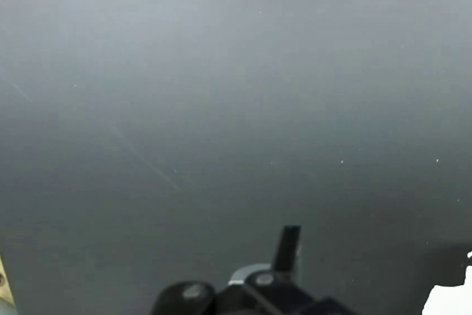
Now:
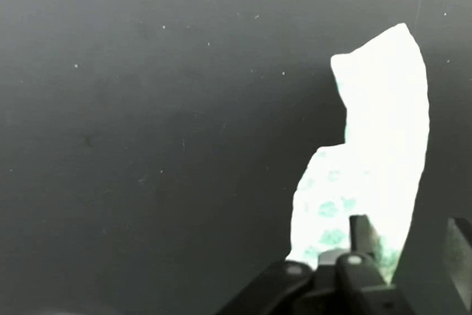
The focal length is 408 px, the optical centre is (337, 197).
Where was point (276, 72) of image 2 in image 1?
[424, 241]
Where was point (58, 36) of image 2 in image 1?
[324, 213]
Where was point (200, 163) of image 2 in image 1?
[374, 279]
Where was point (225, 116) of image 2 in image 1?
[393, 257]
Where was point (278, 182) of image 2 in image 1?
[413, 295]
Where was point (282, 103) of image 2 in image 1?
[424, 255]
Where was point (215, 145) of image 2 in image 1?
[384, 271]
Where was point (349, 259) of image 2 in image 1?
on the gripper
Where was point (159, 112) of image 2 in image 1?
[360, 251]
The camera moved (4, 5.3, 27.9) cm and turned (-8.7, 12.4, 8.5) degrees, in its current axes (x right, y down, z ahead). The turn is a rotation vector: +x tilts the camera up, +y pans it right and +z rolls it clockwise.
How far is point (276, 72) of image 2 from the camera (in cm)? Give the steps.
Match in image 1: (424, 241)
Lens distortion: small
Without the rotation = (424, 241) rotated by (8.7, -12.4, -8.5) degrees = (335, 172)
Parallax in y = 172 - 72 = 100 px
Pixels from centre = 172 - 197 = -25 px
Depth = (focal length * move down - pixels from centre * move ahead) / parallax = (408 * 5.3 - (-25) * 27.9) / 100 = (2162.4 - (-697.5)) / 100 = 2859.9 / 100 = 28.6 cm
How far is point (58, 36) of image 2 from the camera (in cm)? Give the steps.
Match in image 1: (324, 213)
Lens distortion: small
Without the rotation = (324, 213) rotated by (8.7, -12.4, -8.5) degrees = (231, 159)
Parallax in x = 231 - 58 = 173 px
Pixels from centre = 231 - 337 = -106 px
Depth = (focal length * move right - pixels from centre * move ahead) / parallax = (408 * 4 - (-106) * 27.9) / 173 = (1632 - (-2957.4)) / 173 = 4589.4 / 173 = 26.5 cm
